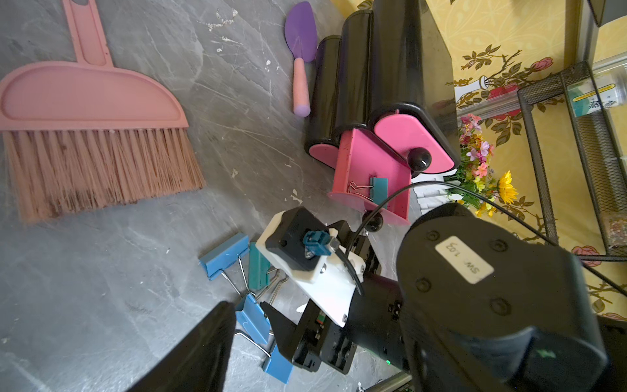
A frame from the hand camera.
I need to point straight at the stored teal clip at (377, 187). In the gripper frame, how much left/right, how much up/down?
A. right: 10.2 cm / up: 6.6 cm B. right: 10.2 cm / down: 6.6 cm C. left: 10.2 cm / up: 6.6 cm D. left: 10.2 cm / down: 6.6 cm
B. right: 10.2 cm / down: 6.6 cm

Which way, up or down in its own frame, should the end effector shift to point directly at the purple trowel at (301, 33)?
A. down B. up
B. up

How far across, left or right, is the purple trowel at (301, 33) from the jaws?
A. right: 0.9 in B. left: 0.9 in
B. left: 0.9 in

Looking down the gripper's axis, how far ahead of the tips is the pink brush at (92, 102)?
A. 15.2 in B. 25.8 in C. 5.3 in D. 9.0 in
C. 5.3 in

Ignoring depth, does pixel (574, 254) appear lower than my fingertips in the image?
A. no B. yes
A. no

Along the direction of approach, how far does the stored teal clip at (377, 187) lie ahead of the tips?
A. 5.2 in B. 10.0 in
B. 10.0 in

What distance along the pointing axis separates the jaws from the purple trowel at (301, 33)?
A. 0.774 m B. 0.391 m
B. 0.391 m

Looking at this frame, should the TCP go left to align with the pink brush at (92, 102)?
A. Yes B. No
A. Yes

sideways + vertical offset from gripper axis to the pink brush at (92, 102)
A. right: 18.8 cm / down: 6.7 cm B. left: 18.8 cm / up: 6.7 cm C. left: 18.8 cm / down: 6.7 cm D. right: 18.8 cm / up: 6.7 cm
B. left: 18.8 cm / up: 6.7 cm

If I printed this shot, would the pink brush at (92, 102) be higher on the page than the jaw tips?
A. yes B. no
A. yes

